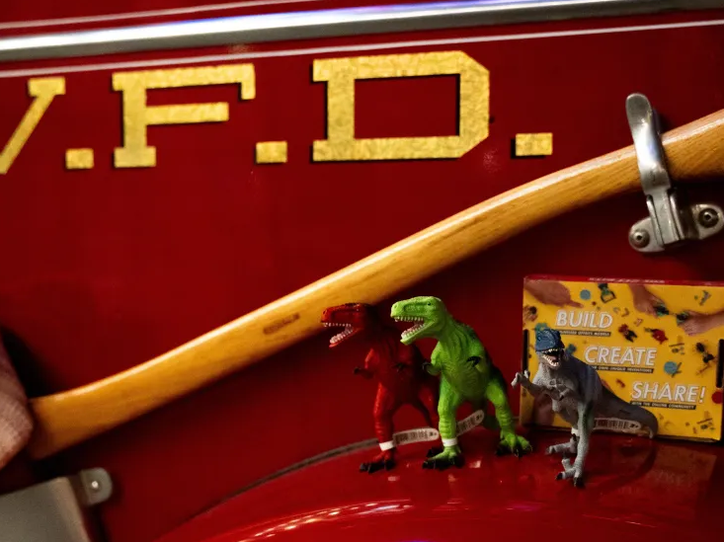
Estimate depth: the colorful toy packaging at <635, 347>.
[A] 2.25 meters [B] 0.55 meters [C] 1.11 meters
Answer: C
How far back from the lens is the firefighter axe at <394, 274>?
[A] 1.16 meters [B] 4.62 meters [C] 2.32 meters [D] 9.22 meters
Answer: A
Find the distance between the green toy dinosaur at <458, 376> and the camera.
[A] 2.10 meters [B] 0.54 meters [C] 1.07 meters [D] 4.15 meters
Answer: C
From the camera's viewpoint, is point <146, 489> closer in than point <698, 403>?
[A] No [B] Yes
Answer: A
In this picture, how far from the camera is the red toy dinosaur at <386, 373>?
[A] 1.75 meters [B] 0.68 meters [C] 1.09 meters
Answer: C
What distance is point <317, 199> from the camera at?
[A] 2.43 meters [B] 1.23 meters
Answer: B
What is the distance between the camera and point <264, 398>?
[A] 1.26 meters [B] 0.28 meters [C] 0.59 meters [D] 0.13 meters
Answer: A
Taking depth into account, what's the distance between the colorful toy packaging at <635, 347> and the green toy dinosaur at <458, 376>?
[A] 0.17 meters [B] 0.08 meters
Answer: A
